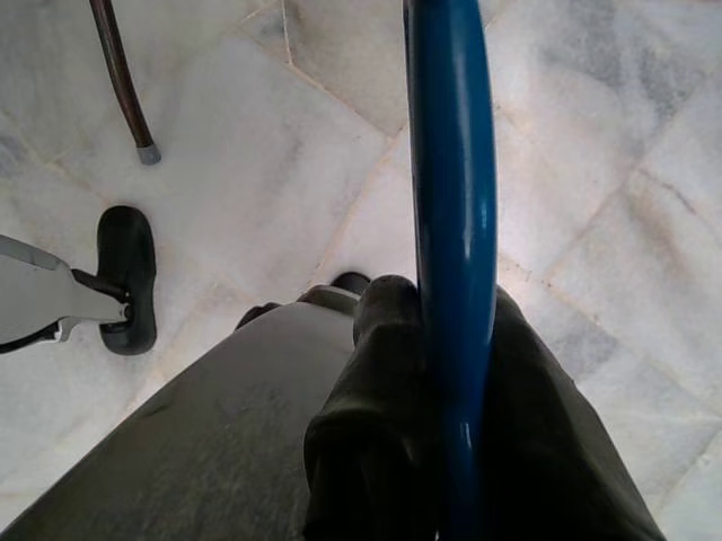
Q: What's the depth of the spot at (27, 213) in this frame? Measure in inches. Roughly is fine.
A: About 22 in.
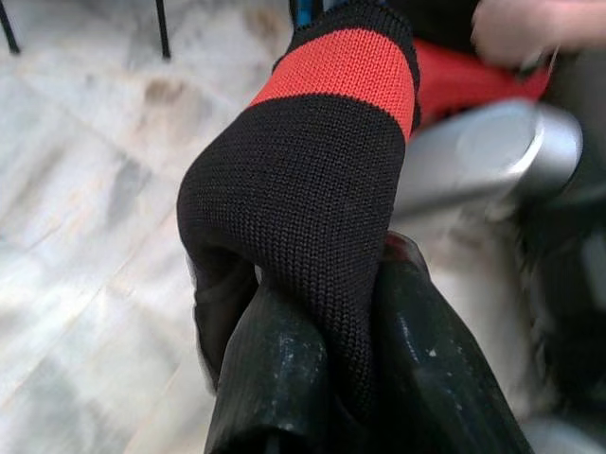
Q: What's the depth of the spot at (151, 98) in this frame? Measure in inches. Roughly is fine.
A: About 40 in.
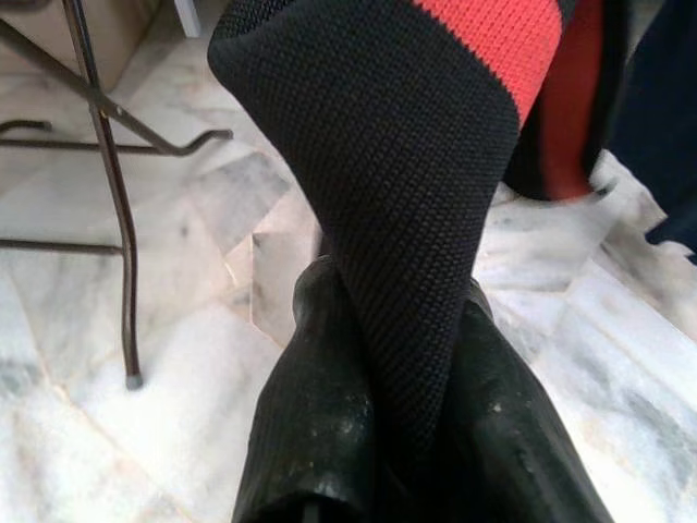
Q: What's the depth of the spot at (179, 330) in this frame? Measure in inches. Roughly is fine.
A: About 31 in.
